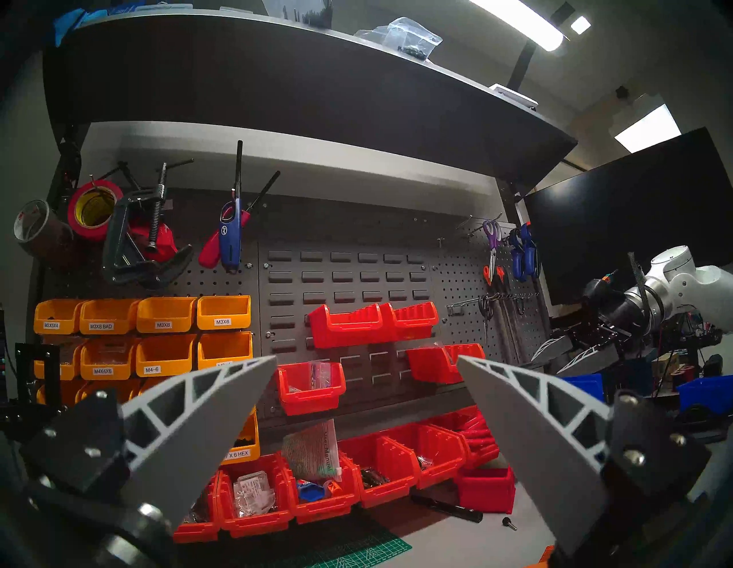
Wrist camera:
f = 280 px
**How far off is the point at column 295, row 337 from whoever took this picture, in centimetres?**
59.6

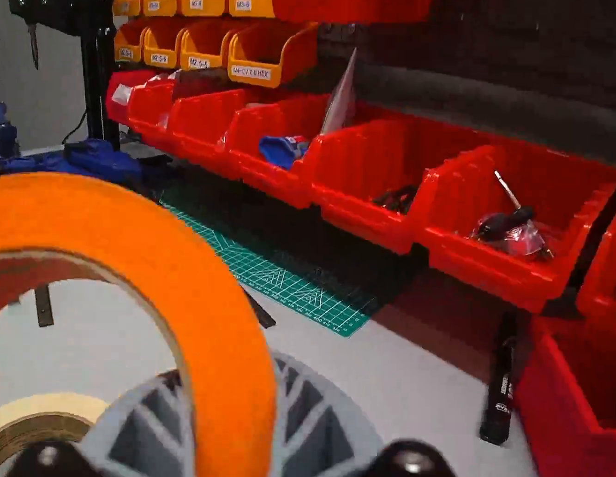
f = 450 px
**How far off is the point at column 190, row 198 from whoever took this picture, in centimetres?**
62.6

